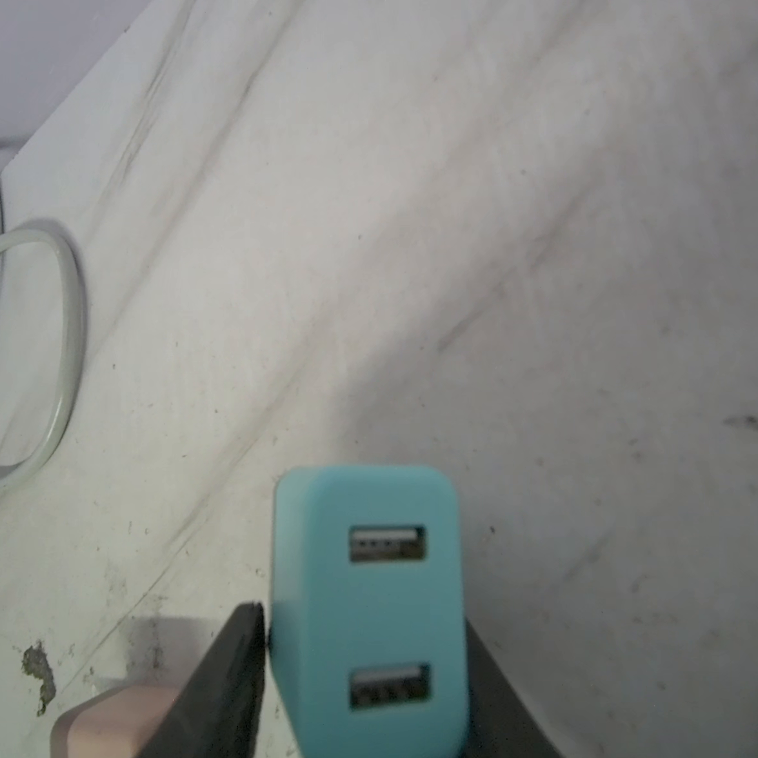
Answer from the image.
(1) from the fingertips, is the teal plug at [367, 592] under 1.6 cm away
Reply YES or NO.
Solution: NO
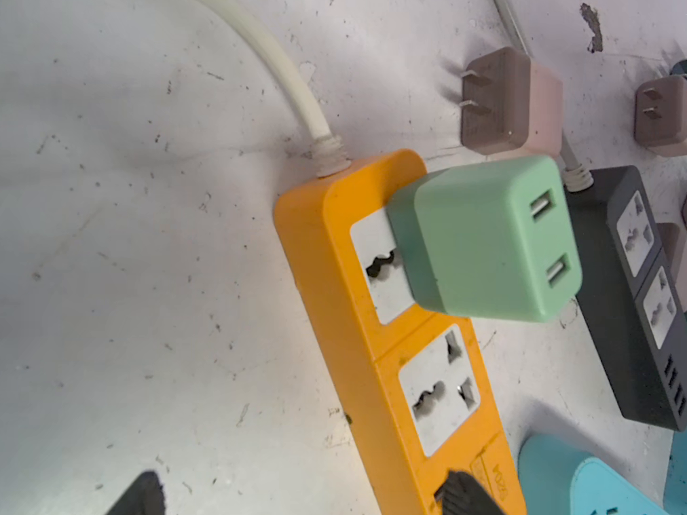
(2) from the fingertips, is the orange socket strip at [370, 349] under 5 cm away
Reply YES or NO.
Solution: NO
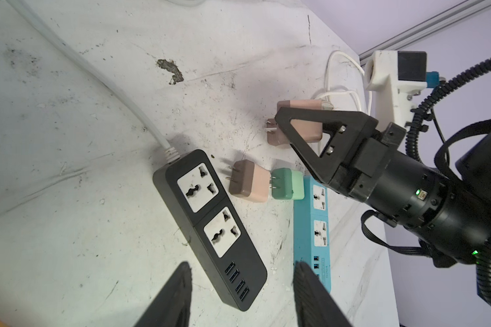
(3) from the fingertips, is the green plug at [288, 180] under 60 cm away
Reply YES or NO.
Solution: YES
